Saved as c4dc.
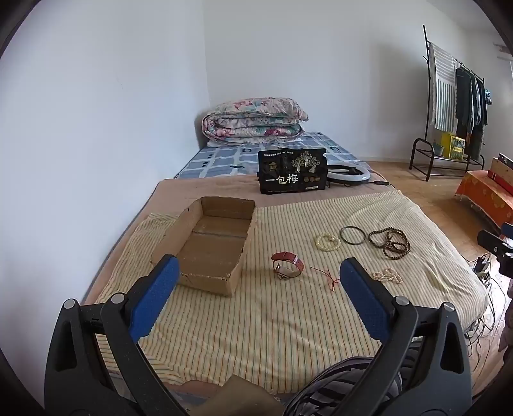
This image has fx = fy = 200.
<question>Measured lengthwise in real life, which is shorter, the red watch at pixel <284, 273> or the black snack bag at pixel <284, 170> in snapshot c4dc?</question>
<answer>red watch</answer>
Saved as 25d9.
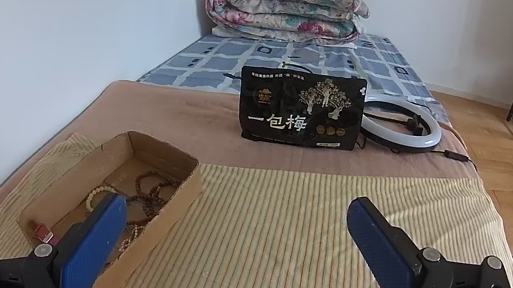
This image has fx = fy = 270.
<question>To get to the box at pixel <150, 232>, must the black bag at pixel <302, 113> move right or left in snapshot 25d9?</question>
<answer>left</answer>
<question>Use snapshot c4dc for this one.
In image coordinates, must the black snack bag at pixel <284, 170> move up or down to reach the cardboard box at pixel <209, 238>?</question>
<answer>down</answer>
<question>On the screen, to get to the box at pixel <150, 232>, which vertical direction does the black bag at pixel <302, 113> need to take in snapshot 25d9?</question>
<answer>down</answer>
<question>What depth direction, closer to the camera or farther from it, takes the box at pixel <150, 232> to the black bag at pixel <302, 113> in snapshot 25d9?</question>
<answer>farther</answer>
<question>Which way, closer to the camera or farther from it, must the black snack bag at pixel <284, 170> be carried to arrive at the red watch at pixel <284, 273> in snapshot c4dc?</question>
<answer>closer</answer>
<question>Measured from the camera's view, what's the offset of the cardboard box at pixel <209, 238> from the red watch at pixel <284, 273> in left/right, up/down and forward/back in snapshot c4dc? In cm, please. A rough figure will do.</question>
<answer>left: 17, then up: 6, then forward: 9</answer>
